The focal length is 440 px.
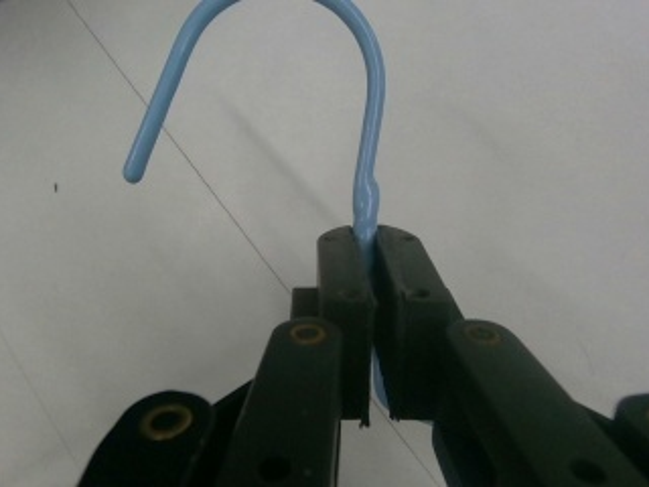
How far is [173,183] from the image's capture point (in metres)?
0.171

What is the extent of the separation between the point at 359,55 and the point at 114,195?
0.374 feet

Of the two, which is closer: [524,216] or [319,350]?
[319,350]

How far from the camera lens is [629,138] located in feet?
0.563

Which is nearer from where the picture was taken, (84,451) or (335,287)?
(335,287)

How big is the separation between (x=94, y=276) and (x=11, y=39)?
11.5 centimetres

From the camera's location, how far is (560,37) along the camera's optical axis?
0.183 metres

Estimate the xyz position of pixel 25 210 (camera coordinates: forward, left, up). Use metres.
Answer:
(0.169, 0.116, 0.013)

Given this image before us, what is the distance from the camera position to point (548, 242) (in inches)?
6.40

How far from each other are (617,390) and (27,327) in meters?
0.209

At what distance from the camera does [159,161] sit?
173 millimetres

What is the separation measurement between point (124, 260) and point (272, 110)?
0.082 meters

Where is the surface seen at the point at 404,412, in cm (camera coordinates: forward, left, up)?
(7.7, -1.4, -3.0)

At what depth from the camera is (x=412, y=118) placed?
0.176m

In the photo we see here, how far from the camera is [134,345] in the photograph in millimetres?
156

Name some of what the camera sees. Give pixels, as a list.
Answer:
- hook (374, 92)

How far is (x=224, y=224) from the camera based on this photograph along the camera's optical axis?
167mm
